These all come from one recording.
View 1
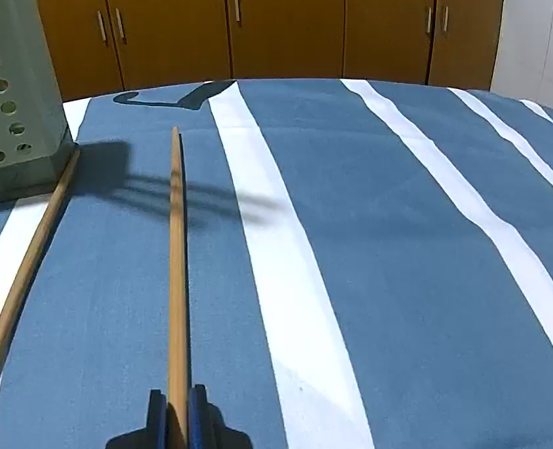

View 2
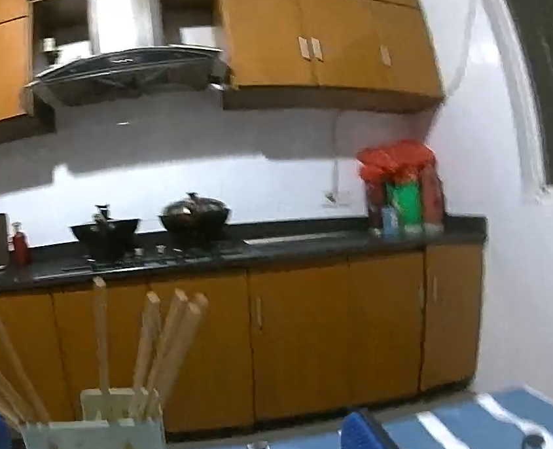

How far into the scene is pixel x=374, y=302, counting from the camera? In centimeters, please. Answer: 167.6 centimeters or so.
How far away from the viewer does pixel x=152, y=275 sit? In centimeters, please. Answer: Somewhere near 145.5 centimeters.
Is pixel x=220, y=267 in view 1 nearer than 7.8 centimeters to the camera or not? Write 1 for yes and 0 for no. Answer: 0
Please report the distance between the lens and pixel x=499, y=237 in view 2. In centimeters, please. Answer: Looks like 171.6 centimeters.
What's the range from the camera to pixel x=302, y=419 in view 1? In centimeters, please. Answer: I'd say 12.2 centimeters.
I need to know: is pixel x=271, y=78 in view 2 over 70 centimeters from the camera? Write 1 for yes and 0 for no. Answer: 1
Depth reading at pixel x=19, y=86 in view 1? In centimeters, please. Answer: Around 17.5 centimeters.
